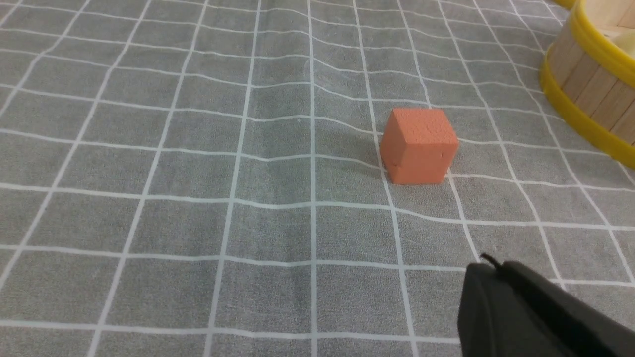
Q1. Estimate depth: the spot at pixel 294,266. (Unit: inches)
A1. 9.2 in

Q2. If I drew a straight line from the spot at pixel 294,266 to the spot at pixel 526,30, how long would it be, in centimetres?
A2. 39.5 cm

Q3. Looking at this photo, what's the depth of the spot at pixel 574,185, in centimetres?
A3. 31.3 cm

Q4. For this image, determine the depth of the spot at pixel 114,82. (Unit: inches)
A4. 12.4 in

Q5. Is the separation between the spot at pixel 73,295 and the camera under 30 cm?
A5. yes

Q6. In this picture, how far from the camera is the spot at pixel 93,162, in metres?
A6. 0.262 m

